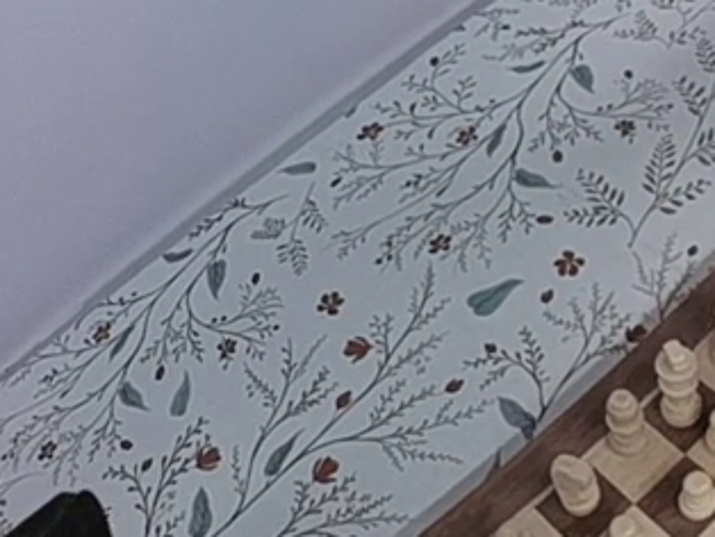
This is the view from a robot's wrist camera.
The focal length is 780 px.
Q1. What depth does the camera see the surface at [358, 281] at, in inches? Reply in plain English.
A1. Measured from the camera, the surface at [358, 281] is 18.4 inches away.

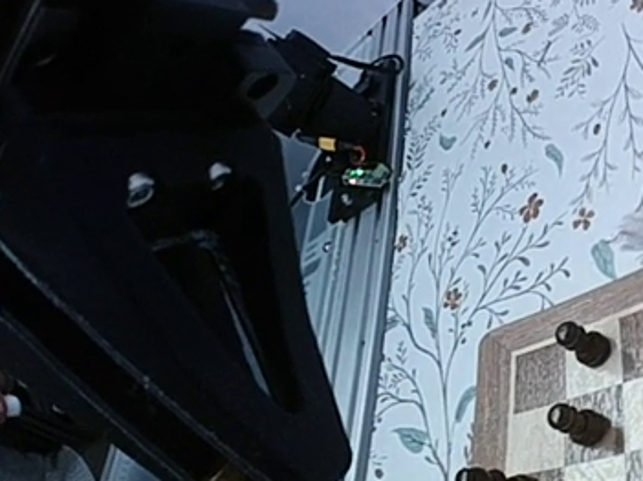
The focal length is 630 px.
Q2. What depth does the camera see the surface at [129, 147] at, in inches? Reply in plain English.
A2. Measured from the camera, the surface at [129, 147] is 4.4 inches away.

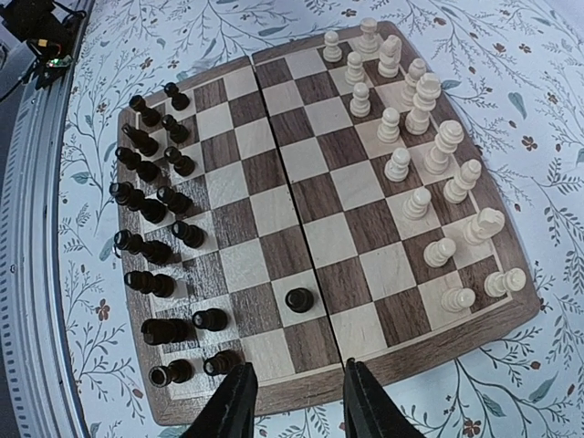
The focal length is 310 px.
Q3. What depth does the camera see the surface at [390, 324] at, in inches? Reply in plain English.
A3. Measured from the camera, the surface at [390, 324] is 6.9 inches away.

